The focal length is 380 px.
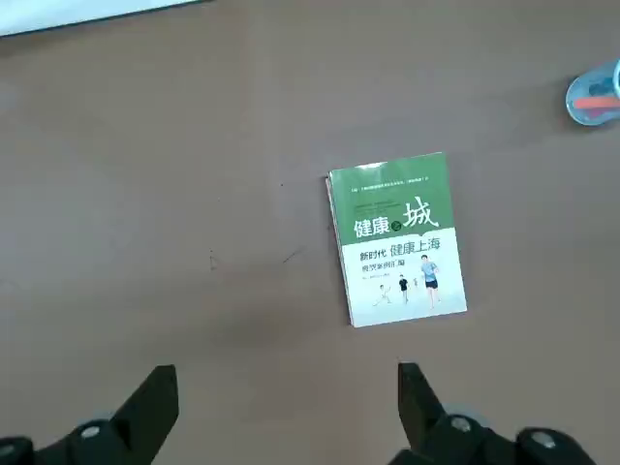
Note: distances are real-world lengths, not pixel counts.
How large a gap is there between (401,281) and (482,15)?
43.8 cm

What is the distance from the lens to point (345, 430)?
0.617 meters

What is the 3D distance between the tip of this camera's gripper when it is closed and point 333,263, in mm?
451

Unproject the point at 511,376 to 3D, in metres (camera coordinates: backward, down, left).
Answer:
(-0.614, 0.235, -0.330)

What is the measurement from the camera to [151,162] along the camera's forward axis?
59.8 centimetres

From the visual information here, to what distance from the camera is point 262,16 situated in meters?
0.586

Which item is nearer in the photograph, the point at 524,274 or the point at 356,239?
the point at 356,239

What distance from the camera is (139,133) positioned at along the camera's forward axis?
23.45 inches

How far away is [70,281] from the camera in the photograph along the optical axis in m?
0.607

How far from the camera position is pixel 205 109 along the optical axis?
59.4cm

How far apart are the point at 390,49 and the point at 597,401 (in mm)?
666

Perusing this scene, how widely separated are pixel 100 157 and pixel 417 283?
0.537 metres

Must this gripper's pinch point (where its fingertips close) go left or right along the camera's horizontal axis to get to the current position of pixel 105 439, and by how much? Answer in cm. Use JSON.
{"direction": "left", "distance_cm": 4.3}

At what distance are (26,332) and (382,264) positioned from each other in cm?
58.7

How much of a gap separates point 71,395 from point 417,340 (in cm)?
57.8

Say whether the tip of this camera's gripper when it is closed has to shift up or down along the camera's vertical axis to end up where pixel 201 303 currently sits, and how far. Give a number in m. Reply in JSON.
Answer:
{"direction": "down", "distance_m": 0.058}

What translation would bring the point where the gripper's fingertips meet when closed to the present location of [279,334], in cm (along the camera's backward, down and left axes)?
(-45.5, 10.9, 4.3)

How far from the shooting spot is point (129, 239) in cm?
60.4

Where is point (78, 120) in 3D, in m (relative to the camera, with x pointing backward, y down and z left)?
(-0.595, -0.182, 0.371)

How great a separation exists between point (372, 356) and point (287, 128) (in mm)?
393

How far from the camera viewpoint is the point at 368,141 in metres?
0.596

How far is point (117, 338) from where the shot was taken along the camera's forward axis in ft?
2.008

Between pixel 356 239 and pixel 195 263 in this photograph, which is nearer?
pixel 356 239

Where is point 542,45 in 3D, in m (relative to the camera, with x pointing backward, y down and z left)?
(-0.588, -0.299, -0.365)
